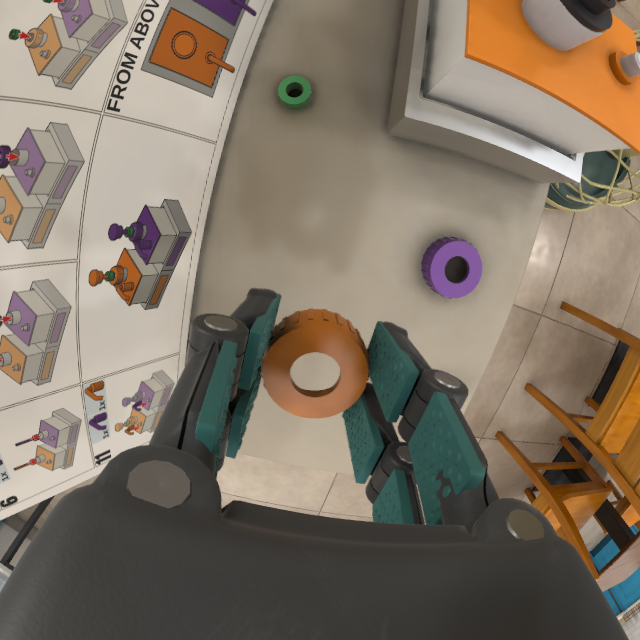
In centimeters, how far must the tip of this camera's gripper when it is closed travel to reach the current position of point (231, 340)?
5.4

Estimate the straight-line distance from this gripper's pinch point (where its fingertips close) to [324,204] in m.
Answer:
0.14

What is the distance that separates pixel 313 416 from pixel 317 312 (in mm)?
44

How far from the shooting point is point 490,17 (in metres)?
0.09

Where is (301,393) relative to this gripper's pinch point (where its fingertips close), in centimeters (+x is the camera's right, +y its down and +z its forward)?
(-0.5, 0.7, 0.4)

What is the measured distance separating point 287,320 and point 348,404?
4.3 cm

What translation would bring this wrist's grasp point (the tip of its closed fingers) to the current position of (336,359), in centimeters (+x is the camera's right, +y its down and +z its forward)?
(0.9, -0.8, -0.1)

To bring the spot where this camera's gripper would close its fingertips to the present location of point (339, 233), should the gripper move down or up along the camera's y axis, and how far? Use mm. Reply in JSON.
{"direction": "up", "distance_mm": 85}

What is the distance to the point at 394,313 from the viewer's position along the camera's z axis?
0.25m

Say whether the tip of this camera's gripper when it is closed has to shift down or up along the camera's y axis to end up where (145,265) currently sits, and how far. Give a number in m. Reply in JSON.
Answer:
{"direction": "up", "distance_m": 0.058}

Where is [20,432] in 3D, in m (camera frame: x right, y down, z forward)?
(-0.182, 0.068, 0.132)

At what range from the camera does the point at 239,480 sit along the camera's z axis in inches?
52.97

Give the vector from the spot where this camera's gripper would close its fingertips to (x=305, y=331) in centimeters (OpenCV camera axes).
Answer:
(-0.3, -1.9, -0.5)

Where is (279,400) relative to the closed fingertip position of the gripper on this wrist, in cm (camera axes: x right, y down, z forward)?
(-1.5, 1.0, 0.5)

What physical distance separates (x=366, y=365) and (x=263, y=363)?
40mm

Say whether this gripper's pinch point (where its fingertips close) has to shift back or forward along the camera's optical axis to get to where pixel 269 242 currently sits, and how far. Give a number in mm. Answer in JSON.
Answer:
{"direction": "forward", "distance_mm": 103}

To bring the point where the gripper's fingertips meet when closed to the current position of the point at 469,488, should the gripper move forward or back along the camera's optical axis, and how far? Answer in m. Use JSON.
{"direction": "back", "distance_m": 0.072}

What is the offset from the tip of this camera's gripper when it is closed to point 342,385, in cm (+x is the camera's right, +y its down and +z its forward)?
(1.1, 0.3, 0.3)

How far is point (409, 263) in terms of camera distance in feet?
0.78

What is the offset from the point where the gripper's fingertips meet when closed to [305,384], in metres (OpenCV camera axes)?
(-0.010, 0.030, 0.141)
